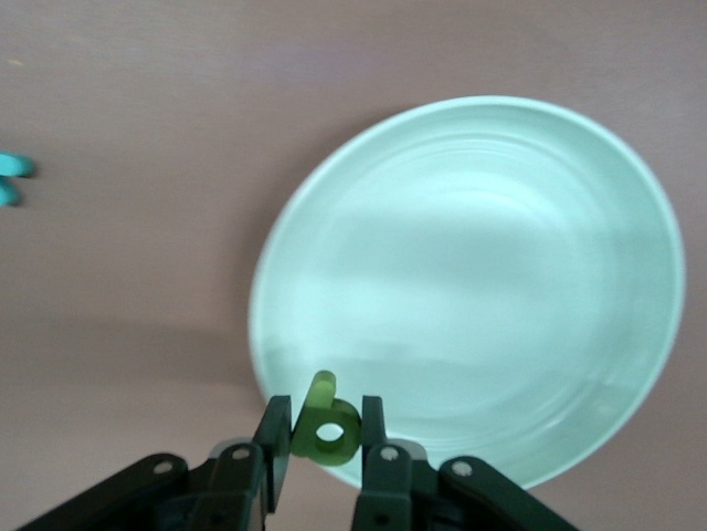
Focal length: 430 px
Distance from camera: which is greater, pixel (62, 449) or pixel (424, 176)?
Pixel (62, 449) lies farther out.
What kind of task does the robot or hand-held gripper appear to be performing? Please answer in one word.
Sorting
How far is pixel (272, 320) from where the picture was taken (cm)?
Roughly 19.0 centimeters from the viewpoint.
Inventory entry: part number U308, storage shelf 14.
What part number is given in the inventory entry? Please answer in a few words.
Part number U308
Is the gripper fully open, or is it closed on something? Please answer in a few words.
Closed on an object
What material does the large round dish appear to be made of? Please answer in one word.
Plastic
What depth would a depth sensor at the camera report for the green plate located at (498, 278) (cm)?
Its depth is about 21.2 centimeters.
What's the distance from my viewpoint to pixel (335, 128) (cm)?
About 19.0 centimeters.
